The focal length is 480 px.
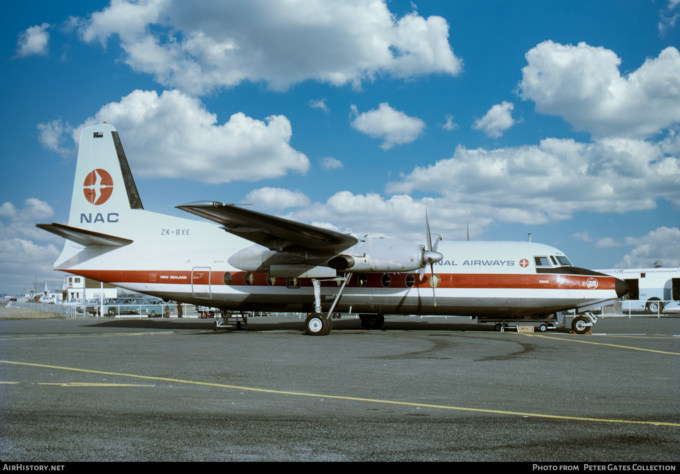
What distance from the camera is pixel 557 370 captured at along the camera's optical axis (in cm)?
925

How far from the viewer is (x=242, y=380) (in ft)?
26.5

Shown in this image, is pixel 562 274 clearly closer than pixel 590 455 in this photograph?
No

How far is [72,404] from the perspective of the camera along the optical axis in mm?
6129

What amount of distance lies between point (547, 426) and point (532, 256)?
14318 millimetres

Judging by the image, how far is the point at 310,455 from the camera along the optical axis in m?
4.10

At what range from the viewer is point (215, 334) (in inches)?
711

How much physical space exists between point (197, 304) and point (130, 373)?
11608 mm

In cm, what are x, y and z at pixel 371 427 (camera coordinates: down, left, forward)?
(200, -33, 501)

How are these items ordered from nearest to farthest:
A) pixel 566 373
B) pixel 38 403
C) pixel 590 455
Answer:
pixel 590 455
pixel 38 403
pixel 566 373

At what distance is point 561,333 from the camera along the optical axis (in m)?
19.1

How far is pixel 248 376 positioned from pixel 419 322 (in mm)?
19642

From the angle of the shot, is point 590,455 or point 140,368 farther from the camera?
point 140,368

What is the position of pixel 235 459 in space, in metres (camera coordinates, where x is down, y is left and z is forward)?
(1.87, 0.88, 4.02)

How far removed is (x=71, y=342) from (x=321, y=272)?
27.3ft

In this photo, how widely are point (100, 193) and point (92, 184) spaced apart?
22.9 inches

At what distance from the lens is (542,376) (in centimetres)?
847

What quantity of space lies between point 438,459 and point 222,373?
5716 mm

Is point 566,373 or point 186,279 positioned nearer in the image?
point 566,373

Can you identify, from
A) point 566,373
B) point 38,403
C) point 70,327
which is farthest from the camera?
point 70,327

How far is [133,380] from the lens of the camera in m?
7.98

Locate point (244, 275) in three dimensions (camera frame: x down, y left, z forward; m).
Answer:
(1.59, 3.91, 19.48)

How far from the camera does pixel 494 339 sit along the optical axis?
15.6 metres
